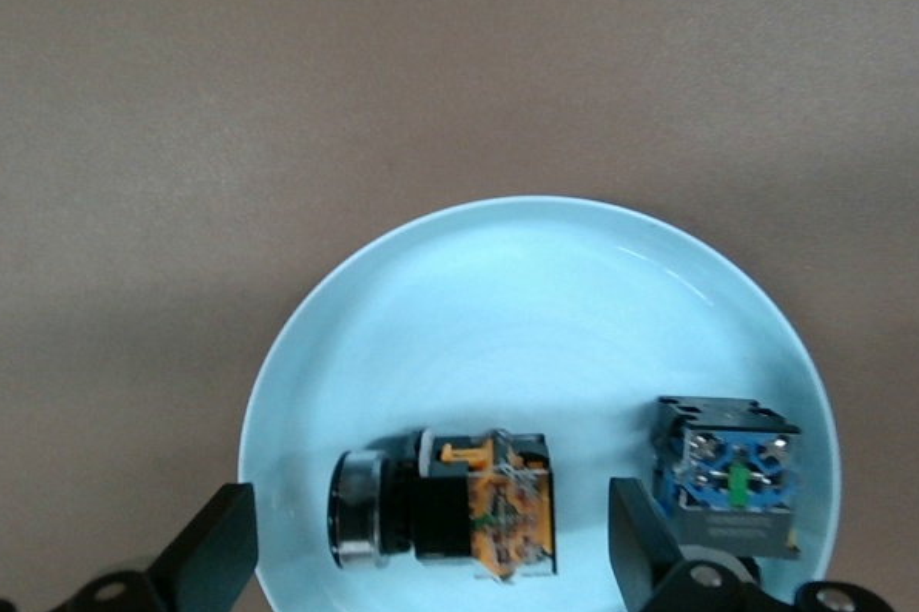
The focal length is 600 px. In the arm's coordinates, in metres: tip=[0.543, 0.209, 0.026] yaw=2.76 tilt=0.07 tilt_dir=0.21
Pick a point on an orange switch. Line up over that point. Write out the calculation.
Orange switch: pixel (446, 503)
Where the gripper would land: (440, 473)
Error right in the picture ≈ 0.001 m
Error up in the picture ≈ -0.008 m
Picture right, in the arm's axes = (cos(yaw), sin(yaw)) = (cos(2.76), sin(2.76)) = (-0.928, 0.372)
Picture up, in the arm's axes = (-sin(yaw), cos(yaw)) = (-0.372, -0.928)
Move = error right × picture right + error up × picture up = 0.001 × (-0.928, 0.372) + (-0.008) × (-0.372, -0.928) = (0.002, 0.008) m
Target = tip + move = (0.543, 0.209) + (0.002, 0.008) = (0.545, 0.217) m
Length of the move = √(0.002² + 0.008²) = 0.008 m
Already lined up (within 0.02 m)? 0.008 < 0.02, so yes
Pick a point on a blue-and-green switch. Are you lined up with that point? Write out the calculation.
Blue-and-green switch: pixel (725, 475)
Where the gripper would land: (440, 473)
Error right in the picture ≈ 0.082 m
Error up in the picture ≈ 0.000 m
Picture right, in the arm's axes = (cos(yaw), sin(yaw)) = (cos(2.76), sin(2.76)) = (-0.928, 0.372)
Picture up, in the arm's axes = (-sin(yaw), cos(yaw)) = (-0.372, -0.928)
Move = error right × picture right + error up × picture up = 0.082 × (-0.928, 0.372) + 0.000 × (-0.372, -0.928) = (-0.076, 0.031) m
Target = tip + move = (0.543, 0.209) + (-0.076, 0.031) = (0.467, 0.240) m
Length of the move = √((-0.076)² + 0.031²) = 0.082 m
Lined up (within 0.02 m)? 0.082 ≥ 0.02, so no
